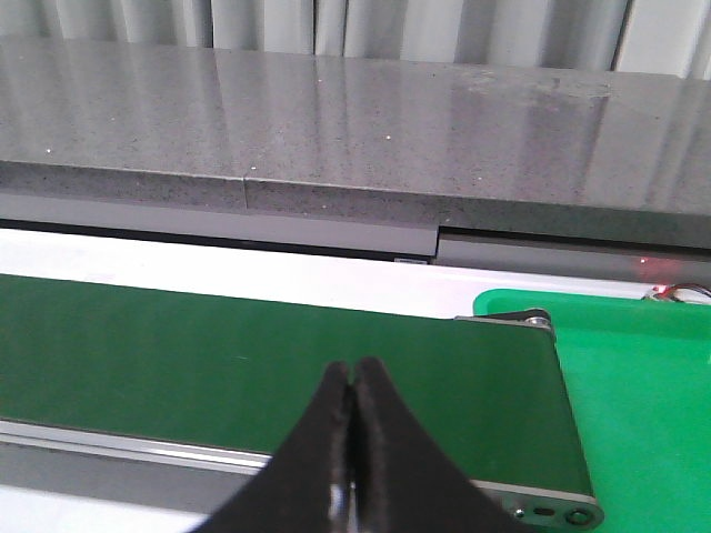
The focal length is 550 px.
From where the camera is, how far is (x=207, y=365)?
1.296 ft

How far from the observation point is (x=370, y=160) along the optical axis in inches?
26.28

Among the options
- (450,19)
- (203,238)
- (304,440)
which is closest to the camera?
(304,440)

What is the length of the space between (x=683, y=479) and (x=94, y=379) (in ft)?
1.39

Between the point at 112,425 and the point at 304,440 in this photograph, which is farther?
the point at 112,425

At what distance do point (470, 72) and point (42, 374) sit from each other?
91.1cm

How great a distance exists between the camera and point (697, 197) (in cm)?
60.5

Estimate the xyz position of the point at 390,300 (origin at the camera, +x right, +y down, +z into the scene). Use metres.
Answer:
(0.041, 0.050, 0.582)

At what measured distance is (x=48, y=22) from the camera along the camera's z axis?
1.18 metres

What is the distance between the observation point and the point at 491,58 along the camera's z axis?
113.0 centimetres

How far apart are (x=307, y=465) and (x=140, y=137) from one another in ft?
2.33

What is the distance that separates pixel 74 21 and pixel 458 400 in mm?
1192

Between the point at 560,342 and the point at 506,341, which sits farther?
the point at 560,342

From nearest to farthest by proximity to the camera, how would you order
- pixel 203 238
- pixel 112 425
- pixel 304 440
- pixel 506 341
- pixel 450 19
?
pixel 304 440 → pixel 112 425 → pixel 506 341 → pixel 203 238 → pixel 450 19

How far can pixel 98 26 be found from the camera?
3.864ft

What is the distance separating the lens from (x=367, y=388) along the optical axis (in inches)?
3.86

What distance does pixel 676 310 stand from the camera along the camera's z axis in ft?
1.72

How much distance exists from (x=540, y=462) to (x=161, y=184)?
0.48 metres

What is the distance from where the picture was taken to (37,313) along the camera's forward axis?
43.9 centimetres

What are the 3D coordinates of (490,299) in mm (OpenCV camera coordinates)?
(134, 44, 530)

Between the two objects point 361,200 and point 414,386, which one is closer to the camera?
point 414,386

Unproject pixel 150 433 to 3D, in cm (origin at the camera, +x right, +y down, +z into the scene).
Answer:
(-12.6, 11.3, 34.5)

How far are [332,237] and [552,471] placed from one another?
0.38m
